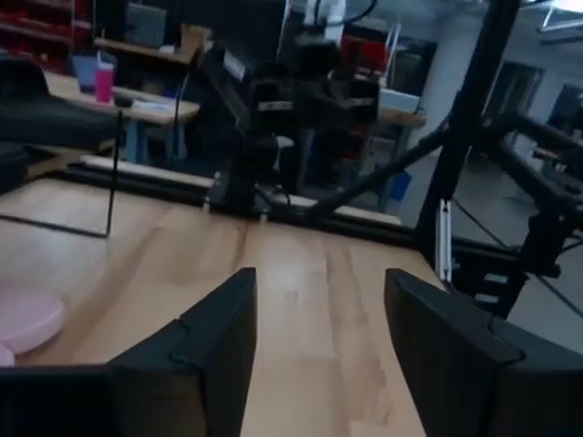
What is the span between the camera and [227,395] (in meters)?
0.07

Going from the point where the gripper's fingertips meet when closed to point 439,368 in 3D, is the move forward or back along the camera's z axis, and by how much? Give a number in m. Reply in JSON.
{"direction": "back", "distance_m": 0.033}

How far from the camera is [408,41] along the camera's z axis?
412.4cm

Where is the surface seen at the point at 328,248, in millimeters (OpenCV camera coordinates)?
(65, 53, 694)

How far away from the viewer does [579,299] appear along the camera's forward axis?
98.04 inches

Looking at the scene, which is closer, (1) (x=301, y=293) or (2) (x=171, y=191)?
(1) (x=301, y=293)

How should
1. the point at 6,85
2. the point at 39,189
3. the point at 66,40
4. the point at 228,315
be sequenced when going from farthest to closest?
the point at 66,40
the point at 39,189
the point at 6,85
the point at 228,315

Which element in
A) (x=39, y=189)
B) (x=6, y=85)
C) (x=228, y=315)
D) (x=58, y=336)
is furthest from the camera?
(x=39, y=189)

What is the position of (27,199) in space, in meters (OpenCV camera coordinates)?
(-0.425, -0.030, 0.622)

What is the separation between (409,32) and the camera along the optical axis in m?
4.10

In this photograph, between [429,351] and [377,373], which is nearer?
[429,351]

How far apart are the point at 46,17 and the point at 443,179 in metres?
4.32

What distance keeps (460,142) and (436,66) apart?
3901 millimetres

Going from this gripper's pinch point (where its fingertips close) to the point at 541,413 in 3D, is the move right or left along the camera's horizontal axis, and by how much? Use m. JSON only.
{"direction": "right", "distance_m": 0.024}

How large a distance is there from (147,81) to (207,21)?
822mm

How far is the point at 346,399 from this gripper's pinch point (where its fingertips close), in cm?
30.7

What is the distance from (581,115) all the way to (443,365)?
17.142 ft

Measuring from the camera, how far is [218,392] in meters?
0.07

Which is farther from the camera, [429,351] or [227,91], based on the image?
[227,91]

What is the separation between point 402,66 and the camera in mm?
4191

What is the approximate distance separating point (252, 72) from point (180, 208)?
0.28 meters

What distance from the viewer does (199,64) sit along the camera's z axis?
796 millimetres

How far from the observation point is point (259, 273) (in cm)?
56.1

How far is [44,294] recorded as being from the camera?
38.8 centimetres

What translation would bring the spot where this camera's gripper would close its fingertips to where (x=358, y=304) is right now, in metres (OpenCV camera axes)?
(0.083, 0.097, 0.429)

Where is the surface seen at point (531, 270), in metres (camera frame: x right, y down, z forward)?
(0.476, 0.103, 0.780)

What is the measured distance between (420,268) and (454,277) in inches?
4.85
